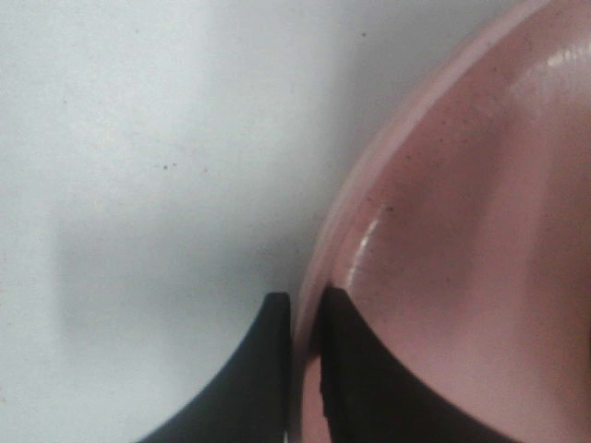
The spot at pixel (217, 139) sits 0.107m from the camera.
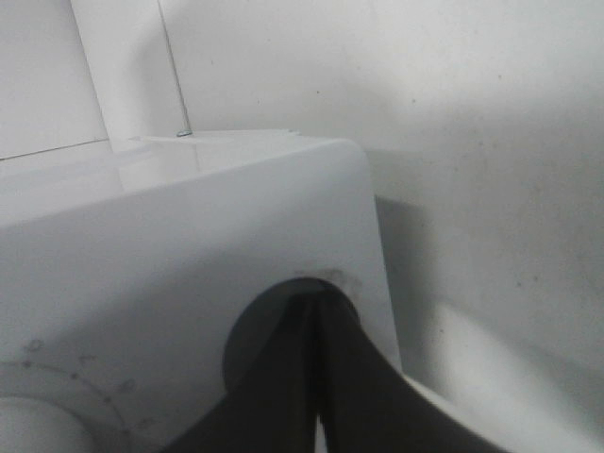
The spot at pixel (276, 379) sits 0.080m from the camera.
